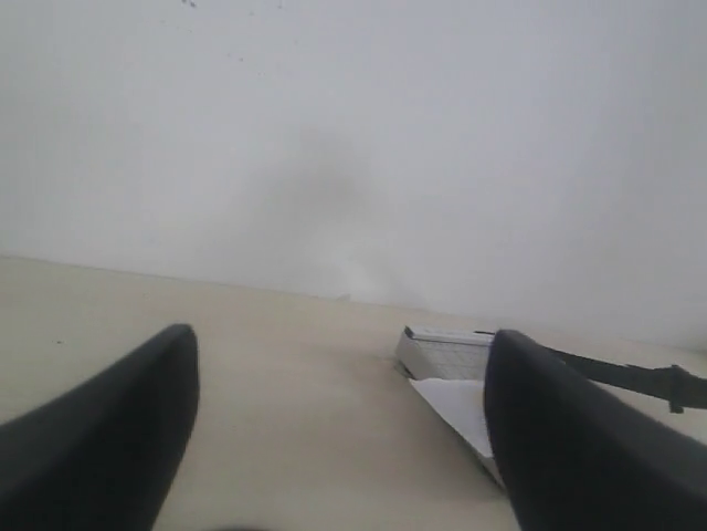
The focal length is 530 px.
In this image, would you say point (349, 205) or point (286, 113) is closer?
point (286, 113)

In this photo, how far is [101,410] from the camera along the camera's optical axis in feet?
0.255

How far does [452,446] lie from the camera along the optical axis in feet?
1.750

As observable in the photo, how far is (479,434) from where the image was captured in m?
0.500

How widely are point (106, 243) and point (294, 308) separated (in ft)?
0.796

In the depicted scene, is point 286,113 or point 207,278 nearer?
point 286,113

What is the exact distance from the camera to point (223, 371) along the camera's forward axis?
531 millimetres

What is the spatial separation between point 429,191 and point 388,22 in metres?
0.234

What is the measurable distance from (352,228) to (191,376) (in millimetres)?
631

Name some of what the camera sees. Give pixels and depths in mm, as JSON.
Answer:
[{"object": "board", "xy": [447, 354], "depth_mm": 638}]

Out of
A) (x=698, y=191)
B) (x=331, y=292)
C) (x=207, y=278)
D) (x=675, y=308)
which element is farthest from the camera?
(x=675, y=308)

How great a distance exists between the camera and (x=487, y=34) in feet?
2.276

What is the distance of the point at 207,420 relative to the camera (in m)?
0.457

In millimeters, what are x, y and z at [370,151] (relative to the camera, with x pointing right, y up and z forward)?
(33, 120, 703)

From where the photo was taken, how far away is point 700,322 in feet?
3.659

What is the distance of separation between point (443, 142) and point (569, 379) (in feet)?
2.191

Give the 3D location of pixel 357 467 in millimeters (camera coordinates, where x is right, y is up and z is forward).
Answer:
(10, -195, 464)

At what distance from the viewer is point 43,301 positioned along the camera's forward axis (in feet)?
1.790
